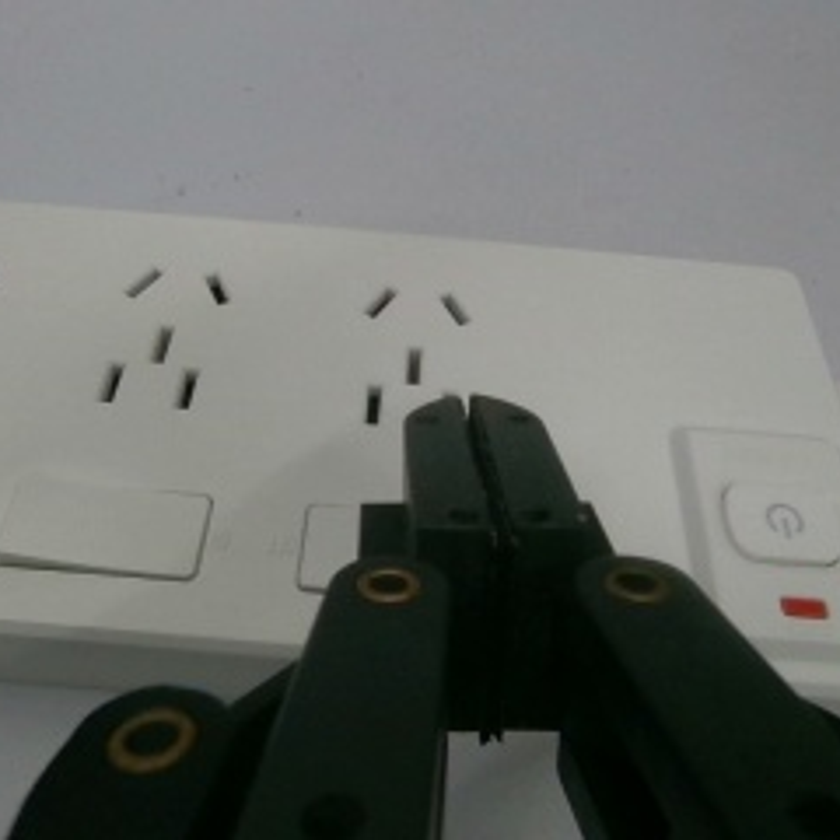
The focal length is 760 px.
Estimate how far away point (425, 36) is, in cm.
23.9
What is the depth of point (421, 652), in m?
0.062
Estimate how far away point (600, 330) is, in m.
0.140
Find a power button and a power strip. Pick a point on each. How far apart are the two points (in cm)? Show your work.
Power button: pixel (782, 516), depth ≈ 11.8 cm
Power strip: pixel (26, 446), depth ≈ 11.9 cm
Difference in the image plane ≈ 11.9 cm
Depth difference = 11.9 − 11.8 = 0.1 cm
Distance = √(difference in the image plane² + depth difference²) = √(11.9² + 0.1²) = 11.9 cm
